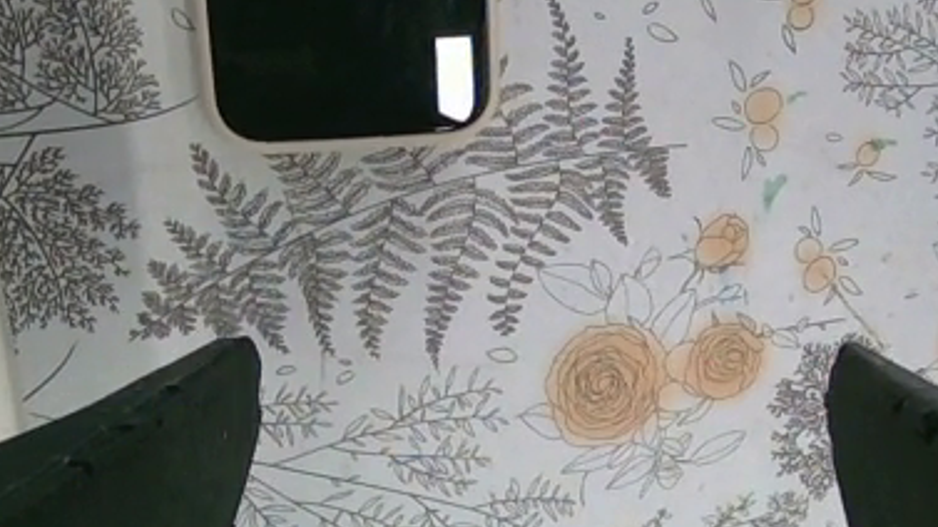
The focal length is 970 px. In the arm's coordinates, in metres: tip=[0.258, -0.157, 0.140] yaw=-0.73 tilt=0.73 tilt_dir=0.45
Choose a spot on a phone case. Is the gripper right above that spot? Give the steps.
Phone case: at (459, 137)
Spot straight below the gripper: (387, 214)
Gap right in the picture ≈ 0.017 m
Gap up in the picture ≈ 0.022 m
Picture right, in the arm's axes = (cos(yaw), sin(yaw)) = (cos(-0.73), sin(-0.73)) = (0.745, -0.667)
Picture up, in the arm's axes = (-sin(yaw), cos(yaw)) = (0.667, 0.745)
Move = gap right · picture right + gap up · picture up = 0.017 · (0.745, -0.667) + 0.022 · (0.667, 0.745) = (0.027, 0.005) m
New position = tip + move = (0.258, -0.157) + (0.027, 0.005) = (0.285, -0.152) m
Distance to move = √(0.027² + 0.005²) = 0.027 m
Lined up (within 0.02 m)? 0.027 ≥ 0.02, so no
